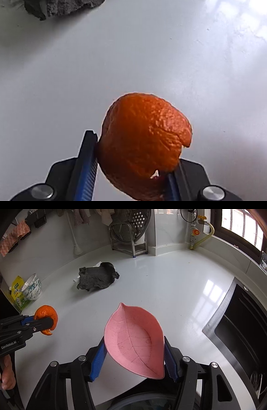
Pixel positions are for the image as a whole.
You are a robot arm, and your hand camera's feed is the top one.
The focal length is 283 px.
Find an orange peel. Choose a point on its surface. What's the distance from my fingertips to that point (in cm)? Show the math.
Where the fingertips would meet: at (126, 141), depth ~ 13.1 cm
Orange peel: at (144, 144), depth ~ 9.4 cm
Ahead = object depth - fingertip depth = 9.4 - 13.1 = -3.7 cm
Right of the fingertips ~ 0.6 cm
Down from the fingertips ~ -0.9 cm
Distance = sqrt(ahead**2 + right**2 + down**2) = sqrt((-3.7)**2 + 0.6**2 + (-0.9)**2) = 3.9 cm
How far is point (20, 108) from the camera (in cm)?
20.5
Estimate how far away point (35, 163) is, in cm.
18.4
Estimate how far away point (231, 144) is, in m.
0.218
